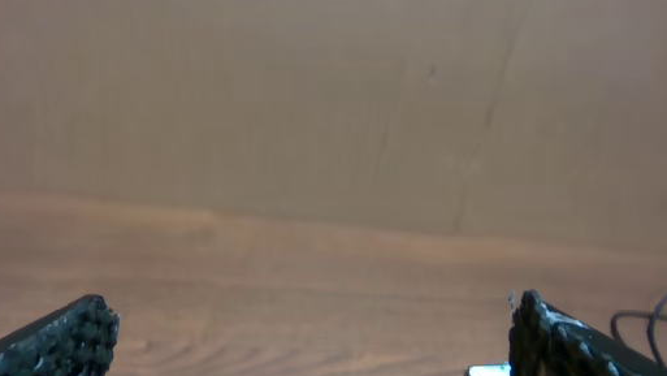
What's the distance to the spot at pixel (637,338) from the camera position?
503 millimeters
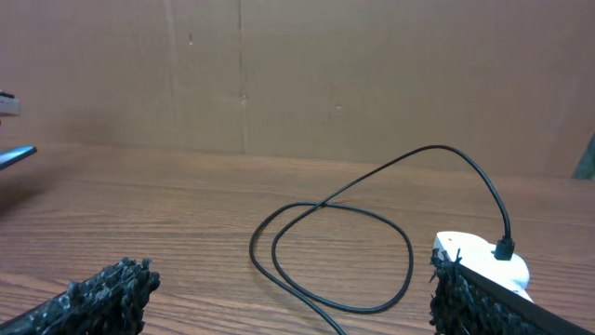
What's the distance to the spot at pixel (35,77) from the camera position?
651 millimeters
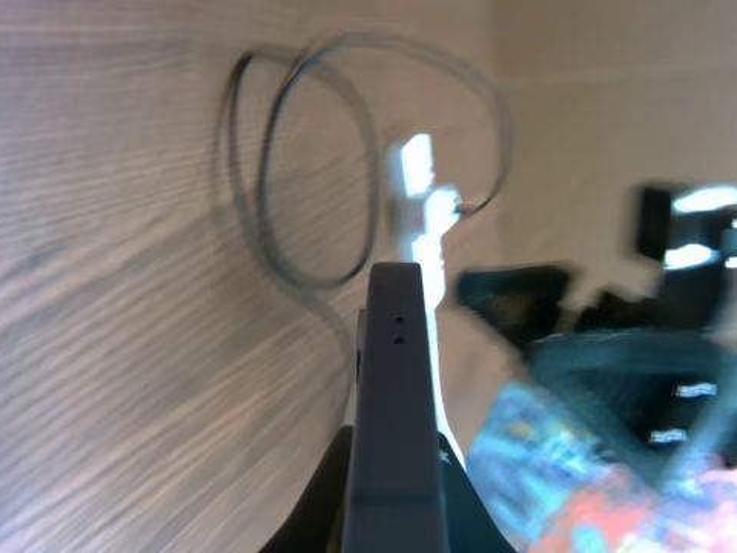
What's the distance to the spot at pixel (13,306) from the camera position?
246 millimeters
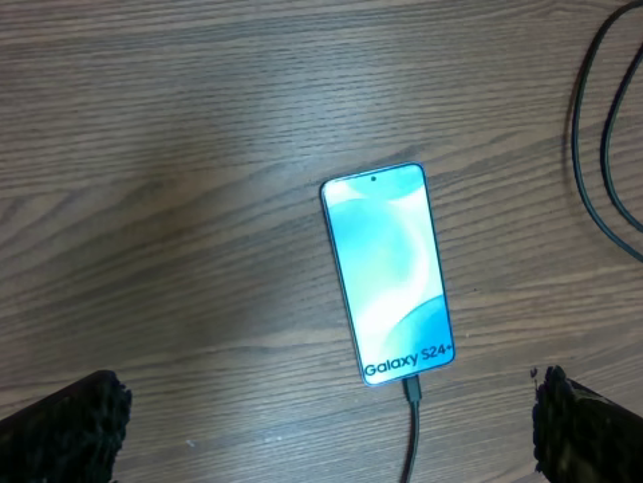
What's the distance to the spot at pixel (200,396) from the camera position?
318 millimeters
